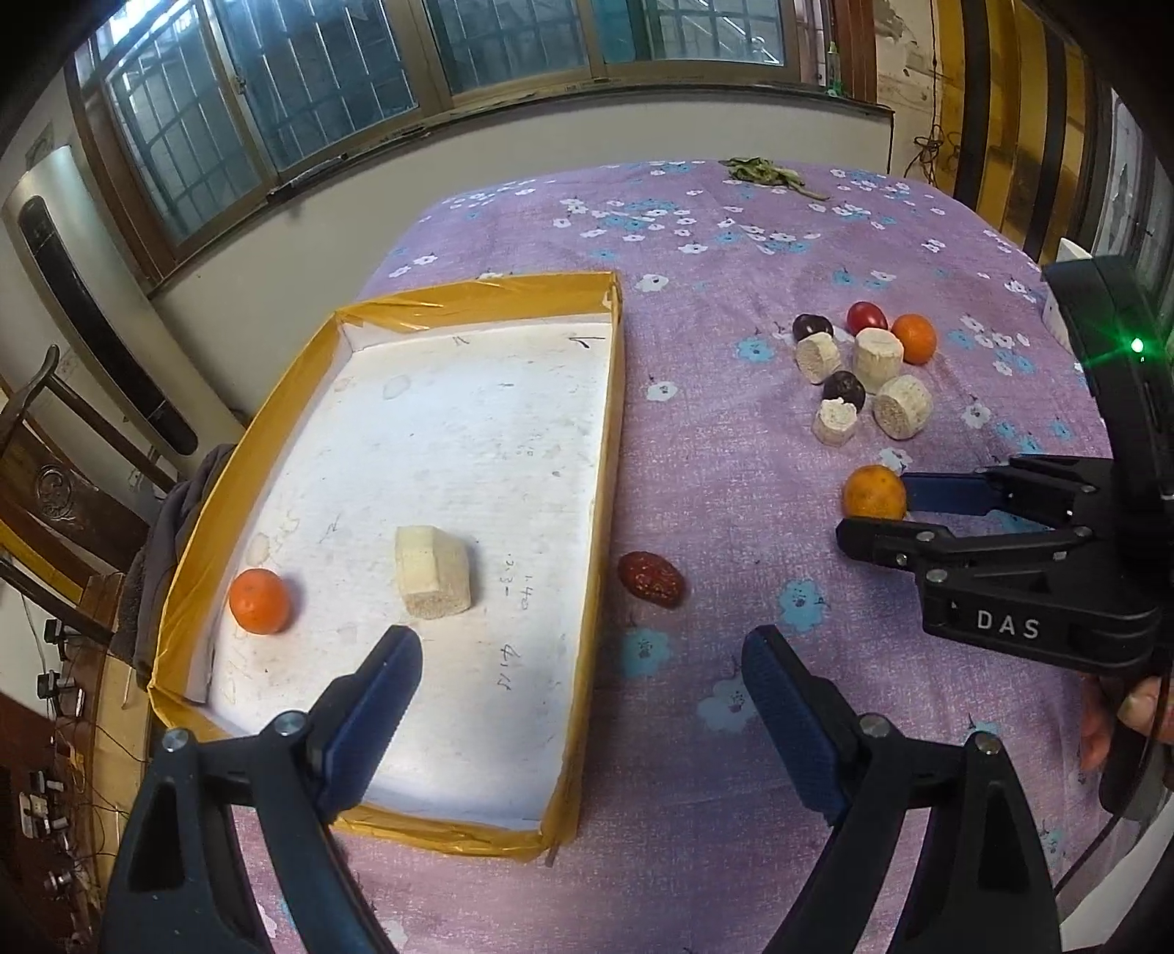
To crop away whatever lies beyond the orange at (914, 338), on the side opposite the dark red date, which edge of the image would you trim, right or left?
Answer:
right
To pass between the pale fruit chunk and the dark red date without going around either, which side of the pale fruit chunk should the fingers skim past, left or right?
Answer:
right
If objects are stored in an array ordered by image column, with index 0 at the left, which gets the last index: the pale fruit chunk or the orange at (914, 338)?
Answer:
the orange
